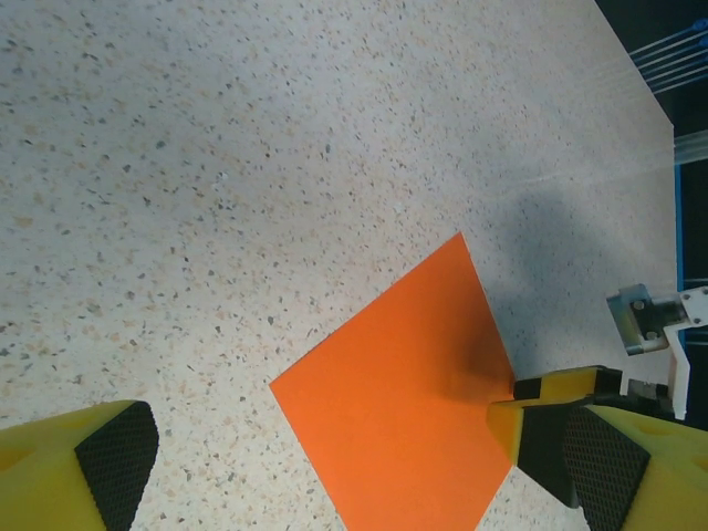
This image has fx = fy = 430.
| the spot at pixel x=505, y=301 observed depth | 36.2 cm |
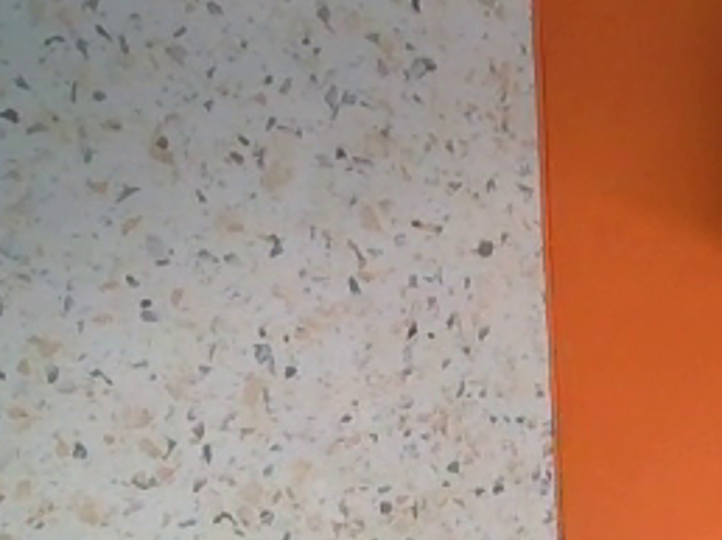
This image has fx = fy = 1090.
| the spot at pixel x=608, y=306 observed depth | 22.0 cm |
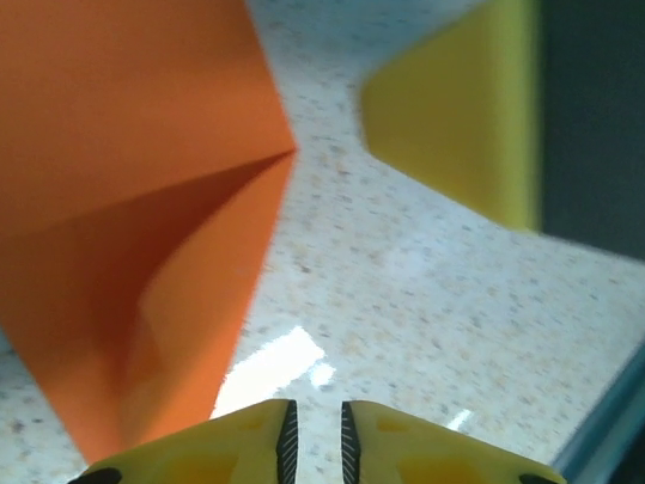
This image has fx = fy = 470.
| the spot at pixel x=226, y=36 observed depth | 14.5 cm |
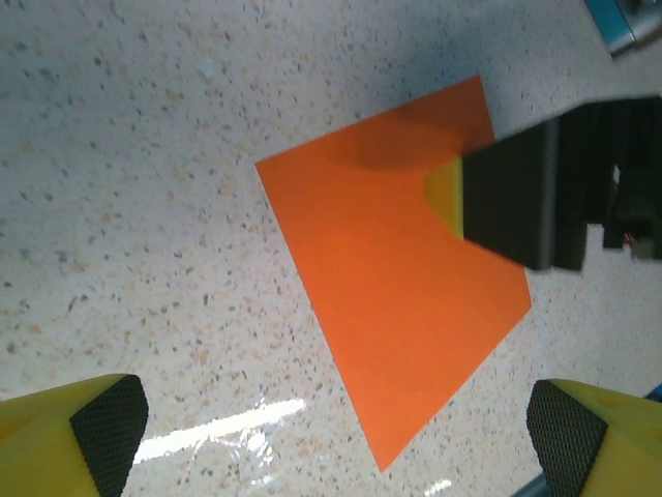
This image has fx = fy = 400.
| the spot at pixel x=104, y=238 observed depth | 14.7 cm |
